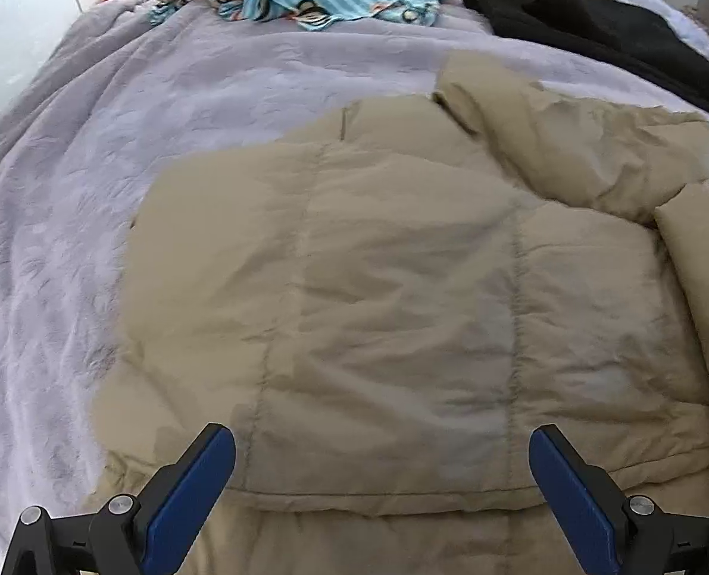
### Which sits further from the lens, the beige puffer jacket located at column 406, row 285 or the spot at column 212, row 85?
The spot at column 212, row 85

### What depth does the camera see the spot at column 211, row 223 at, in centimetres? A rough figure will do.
~16 centimetres

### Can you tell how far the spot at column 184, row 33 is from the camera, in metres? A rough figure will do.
~0.39 metres

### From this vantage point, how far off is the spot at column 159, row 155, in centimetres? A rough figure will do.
~26 centimetres

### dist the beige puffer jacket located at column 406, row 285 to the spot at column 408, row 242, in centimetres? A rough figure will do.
~2 centimetres

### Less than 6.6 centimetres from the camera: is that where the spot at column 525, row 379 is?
No

